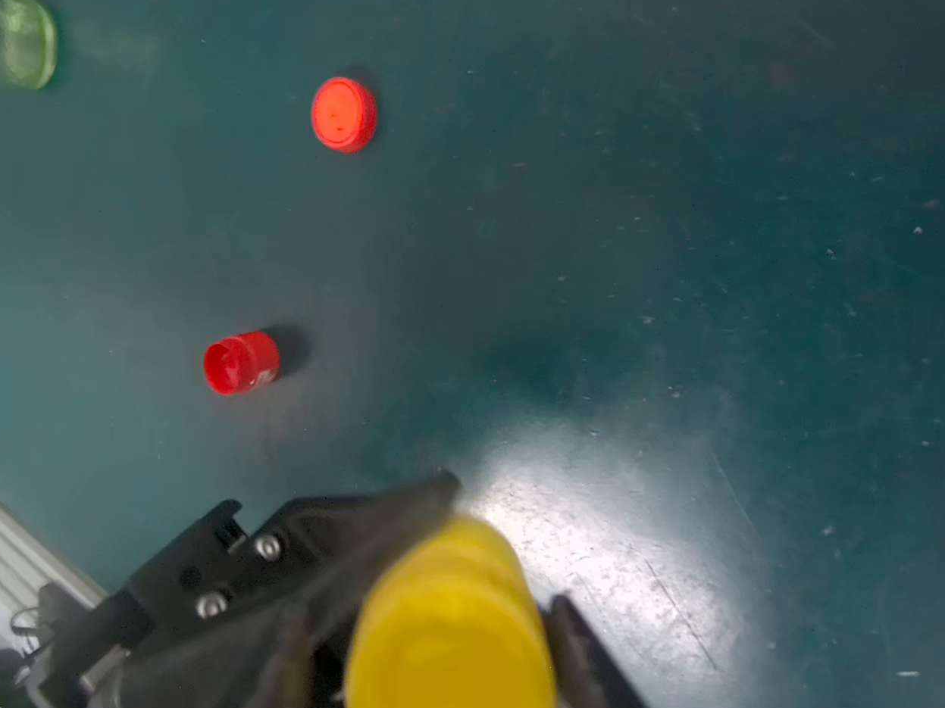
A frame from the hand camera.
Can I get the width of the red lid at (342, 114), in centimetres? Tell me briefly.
From the image, the width of the red lid at (342, 114) is estimated at 3.5 centimetres.
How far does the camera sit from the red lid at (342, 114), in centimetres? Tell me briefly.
The red lid at (342, 114) lies at roughly 26.7 centimetres from the camera.
